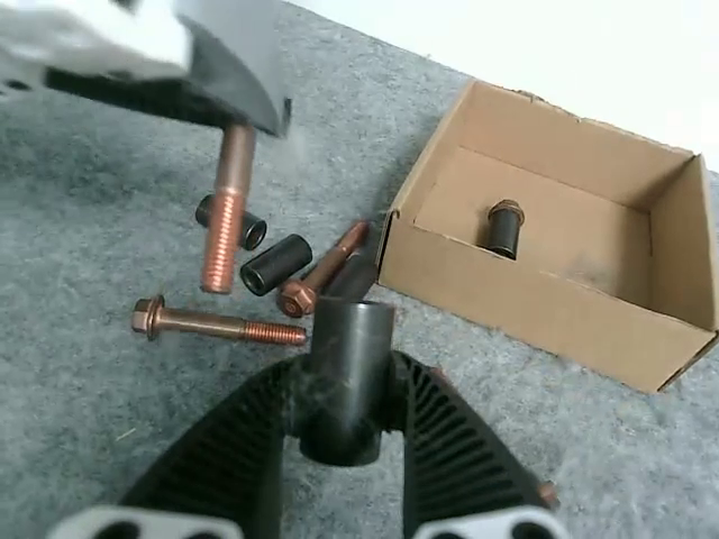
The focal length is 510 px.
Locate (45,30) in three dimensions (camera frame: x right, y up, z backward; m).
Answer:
(-0.055, 0.041, -0.085)

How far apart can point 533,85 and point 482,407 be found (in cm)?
30.8

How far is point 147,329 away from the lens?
21.8cm

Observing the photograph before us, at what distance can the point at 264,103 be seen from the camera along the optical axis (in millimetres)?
135

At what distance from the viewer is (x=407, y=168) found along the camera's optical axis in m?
0.342

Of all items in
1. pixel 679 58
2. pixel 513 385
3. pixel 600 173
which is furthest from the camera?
pixel 679 58

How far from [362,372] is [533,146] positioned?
28.7cm

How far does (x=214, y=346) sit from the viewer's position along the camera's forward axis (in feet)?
0.749

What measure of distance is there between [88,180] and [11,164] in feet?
0.146

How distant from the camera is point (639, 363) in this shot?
0.236 meters

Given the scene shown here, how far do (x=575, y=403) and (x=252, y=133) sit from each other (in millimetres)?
188

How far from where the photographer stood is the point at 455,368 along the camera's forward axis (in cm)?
24.0

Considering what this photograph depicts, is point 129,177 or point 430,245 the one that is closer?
point 430,245

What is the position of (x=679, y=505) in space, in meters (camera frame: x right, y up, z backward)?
(0.128, -0.098, -0.211)

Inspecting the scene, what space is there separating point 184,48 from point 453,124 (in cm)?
22.6

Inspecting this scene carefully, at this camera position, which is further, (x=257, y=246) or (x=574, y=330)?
(x=257, y=246)

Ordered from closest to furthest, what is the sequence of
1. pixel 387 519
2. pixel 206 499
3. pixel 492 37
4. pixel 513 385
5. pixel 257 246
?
pixel 206 499, pixel 387 519, pixel 513 385, pixel 257 246, pixel 492 37

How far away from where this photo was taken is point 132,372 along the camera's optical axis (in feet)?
0.703

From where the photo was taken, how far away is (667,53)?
0.370 m

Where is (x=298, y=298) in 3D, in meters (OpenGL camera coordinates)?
(-0.035, -0.013, -0.237)

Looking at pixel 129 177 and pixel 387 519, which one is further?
pixel 129 177

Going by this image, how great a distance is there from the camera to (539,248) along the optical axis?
12.00 inches

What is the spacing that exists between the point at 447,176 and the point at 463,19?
0.169 m
